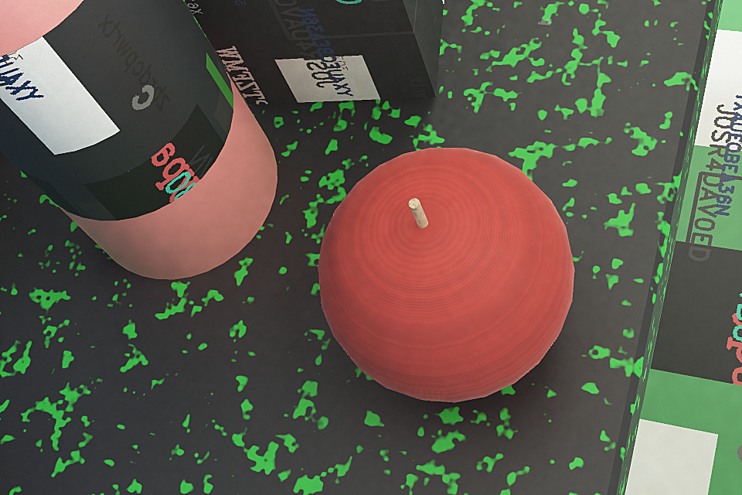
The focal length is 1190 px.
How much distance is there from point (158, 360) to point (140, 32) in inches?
4.26

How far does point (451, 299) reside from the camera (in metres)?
0.27

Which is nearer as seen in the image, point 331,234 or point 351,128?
point 331,234

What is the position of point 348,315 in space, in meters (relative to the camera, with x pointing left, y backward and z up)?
(0.005, -0.279, -0.016)

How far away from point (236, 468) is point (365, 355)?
6.2 centimetres

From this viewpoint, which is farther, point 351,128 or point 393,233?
point 351,128

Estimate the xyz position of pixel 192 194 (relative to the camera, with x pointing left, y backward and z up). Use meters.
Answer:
(0.048, -0.316, 0.014)

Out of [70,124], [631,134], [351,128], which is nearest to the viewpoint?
[70,124]

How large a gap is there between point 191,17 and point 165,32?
23mm

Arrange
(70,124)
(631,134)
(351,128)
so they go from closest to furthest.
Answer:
1. (70,124)
2. (631,134)
3. (351,128)

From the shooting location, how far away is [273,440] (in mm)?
322

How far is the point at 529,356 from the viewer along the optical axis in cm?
28.2

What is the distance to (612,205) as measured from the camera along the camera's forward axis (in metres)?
0.33

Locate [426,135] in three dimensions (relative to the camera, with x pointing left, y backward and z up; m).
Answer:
(-0.016, -0.351, 0.033)

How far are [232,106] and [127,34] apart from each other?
59mm

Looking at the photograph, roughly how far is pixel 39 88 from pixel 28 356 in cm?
11.7

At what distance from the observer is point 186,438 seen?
1.076 ft

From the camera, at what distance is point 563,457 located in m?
0.30

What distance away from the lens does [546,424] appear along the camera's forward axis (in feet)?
1.01

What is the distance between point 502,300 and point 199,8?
0.12 meters

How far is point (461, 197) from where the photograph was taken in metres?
0.27

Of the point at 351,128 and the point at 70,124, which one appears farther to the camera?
the point at 351,128

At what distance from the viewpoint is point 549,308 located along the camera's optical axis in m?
0.28
